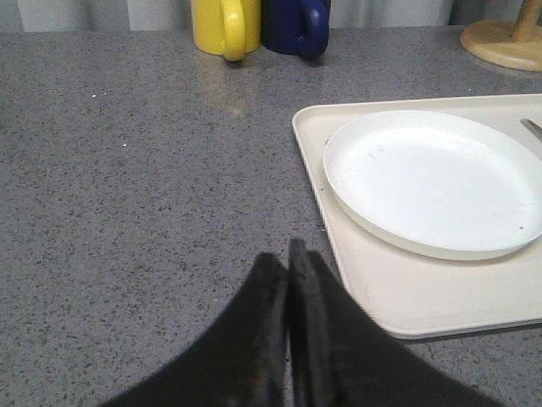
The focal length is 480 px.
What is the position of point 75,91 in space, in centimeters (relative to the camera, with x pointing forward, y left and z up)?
(51.5, 20.8, 12.0)

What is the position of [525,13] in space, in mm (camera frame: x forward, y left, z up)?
(595, -325, 243)

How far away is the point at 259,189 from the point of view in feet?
1.302

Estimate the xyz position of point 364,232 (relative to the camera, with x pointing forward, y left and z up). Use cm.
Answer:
(35.9, -7.0, -2.2)

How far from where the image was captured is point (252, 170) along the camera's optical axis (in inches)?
16.33

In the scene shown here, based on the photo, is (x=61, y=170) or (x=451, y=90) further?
(x=451, y=90)

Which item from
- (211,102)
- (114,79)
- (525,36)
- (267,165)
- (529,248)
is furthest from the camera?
(525,36)

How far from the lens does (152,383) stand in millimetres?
67

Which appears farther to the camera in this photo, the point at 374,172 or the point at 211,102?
the point at 211,102

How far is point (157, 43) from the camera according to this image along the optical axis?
61.6 centimetres

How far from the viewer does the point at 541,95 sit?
1.674 feet

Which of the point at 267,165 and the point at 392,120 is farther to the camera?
the point at 392,120

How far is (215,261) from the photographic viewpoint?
1.101 feet

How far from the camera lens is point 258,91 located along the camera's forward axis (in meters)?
0.526

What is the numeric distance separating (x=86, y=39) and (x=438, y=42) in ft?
1.535

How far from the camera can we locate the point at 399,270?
332 mm

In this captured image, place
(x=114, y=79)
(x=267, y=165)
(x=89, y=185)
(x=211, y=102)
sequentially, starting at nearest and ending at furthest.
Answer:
(x=89, y=185)
(x=267, y=165)
(x=211, y=102)
(x=114, y=79)

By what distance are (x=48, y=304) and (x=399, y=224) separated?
246 mm

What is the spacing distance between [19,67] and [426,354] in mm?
527

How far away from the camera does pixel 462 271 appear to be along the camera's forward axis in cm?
33.1

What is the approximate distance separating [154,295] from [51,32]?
1.562ft

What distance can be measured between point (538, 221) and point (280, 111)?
0.259 metres

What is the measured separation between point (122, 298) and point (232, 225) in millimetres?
93
